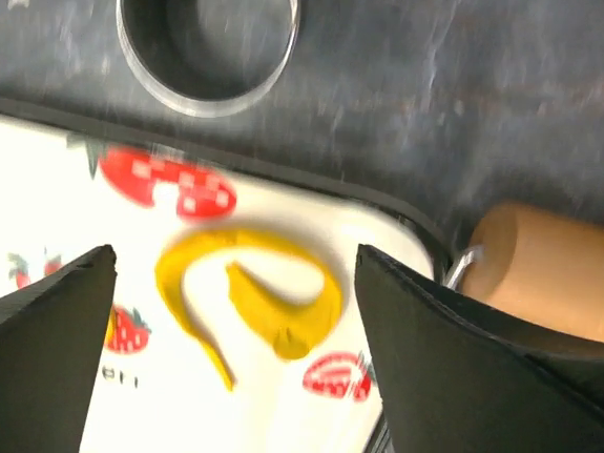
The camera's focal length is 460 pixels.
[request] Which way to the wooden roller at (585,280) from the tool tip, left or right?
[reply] For the wooden roller at (585,280), it's right.
